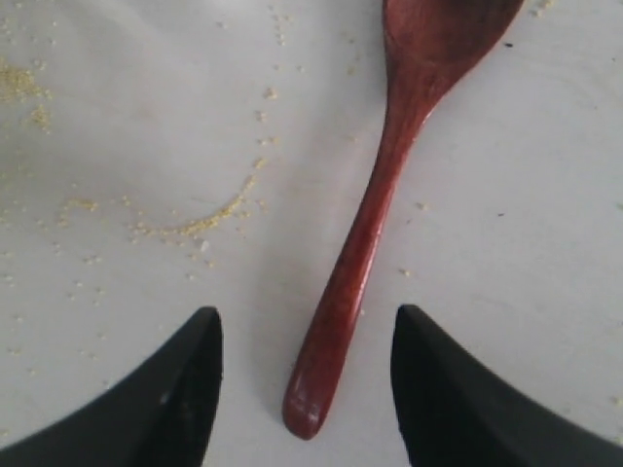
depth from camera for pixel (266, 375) ~16.8 centimeters
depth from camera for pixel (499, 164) ~15.4 centimeters
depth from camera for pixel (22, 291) ~18.6 centimeters
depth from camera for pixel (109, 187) ~17.9 centimeters
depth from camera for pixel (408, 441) ~10.6 centimeters
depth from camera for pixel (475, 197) ~15.6 centimeters
